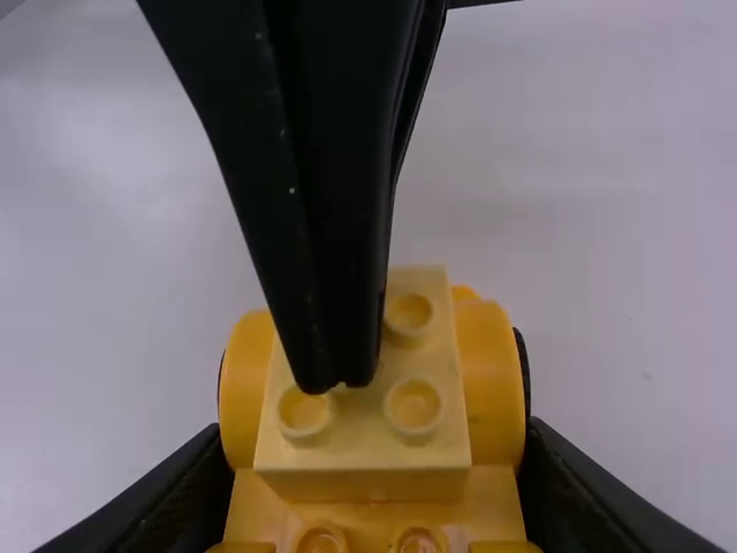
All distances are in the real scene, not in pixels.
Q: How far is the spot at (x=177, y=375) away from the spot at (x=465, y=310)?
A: Straight line: 3.1 in.
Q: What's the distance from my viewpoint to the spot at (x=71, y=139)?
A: Somewhere near 7.7 in.
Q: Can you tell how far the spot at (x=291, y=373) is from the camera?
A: About 2.8 in.
